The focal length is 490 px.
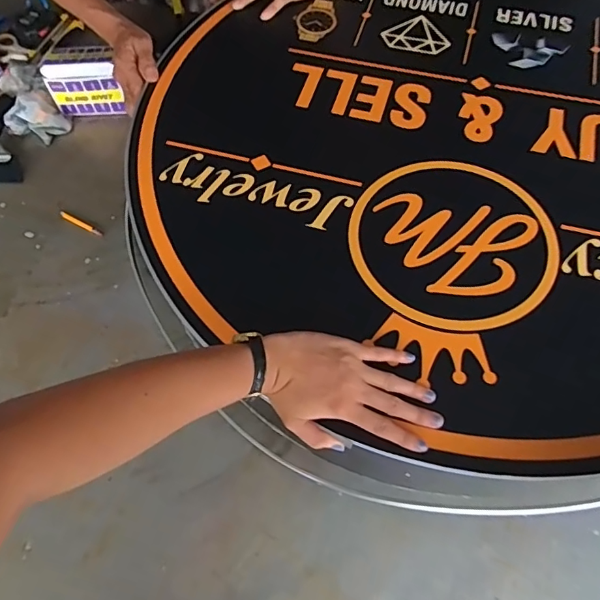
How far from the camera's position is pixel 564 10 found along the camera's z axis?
0.772m

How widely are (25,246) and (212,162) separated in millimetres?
357

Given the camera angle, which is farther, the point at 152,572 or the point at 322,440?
the point at 152,572

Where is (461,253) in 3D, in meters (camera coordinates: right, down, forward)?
(0.186, -0.054, 0.560)

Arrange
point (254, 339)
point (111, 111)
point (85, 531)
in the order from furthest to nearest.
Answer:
point (111, 111), point (85, 531), point (254, 339)

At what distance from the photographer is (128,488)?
1.938 ft

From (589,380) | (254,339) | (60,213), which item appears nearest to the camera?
(254,339)

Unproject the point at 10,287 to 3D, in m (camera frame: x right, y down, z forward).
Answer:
(-0.433, -0.018, 0.726)

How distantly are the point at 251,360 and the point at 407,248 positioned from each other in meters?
0.245

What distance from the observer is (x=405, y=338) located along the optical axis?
1.672 feet

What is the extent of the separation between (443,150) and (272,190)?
0.232m

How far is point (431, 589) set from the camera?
1.760ft

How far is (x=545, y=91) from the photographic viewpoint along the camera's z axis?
682 mm

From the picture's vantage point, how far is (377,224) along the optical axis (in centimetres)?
58.2

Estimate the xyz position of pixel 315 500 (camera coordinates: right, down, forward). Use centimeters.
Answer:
(1.9, 23.9, 57.9)

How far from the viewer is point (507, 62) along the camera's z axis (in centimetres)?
71.4

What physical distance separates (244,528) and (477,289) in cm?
38.1

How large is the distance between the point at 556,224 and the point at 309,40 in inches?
17.96

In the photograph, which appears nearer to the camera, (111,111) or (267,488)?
(267,488)

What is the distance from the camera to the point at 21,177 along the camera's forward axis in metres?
0.837

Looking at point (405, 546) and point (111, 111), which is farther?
point (111, 111)

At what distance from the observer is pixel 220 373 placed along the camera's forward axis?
0.396m

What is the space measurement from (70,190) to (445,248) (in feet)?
2.053
